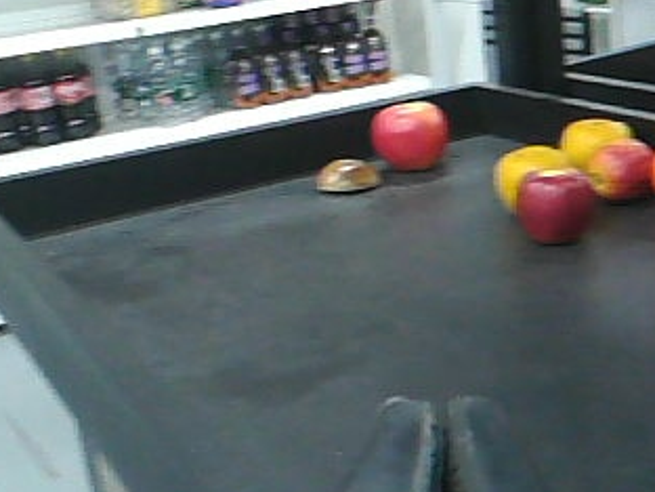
what's the gap in depth from the point at x=582, y=324 to the point at x=177, y=47
In m, please. Just the number.
2.11
Which sits closer to the camera, the point at x=284, y=131 or the point at x=616, y=272, in this frame?
point at x=616, y=272
How far is the point at x=206, y=423 from where the picture was taken? In m, please. Just the number.
0.75
In this picture, how far from the camera is the point at x=108, y=232? In m, please. Just the number.
1.22
Find the real distance, not the image one, between the point at x=206, y=423 and the point at x=108, y=232. In m, please. Just the number.
0.52
Please tell me the depth of the point at x=175, y=183 as seen from the camera. In m, please. Just the number.
1.29
Please estimate how far the point at x=177, y=47 lies from the point at x=175, y=183. In m, please. Just the number.
1.73
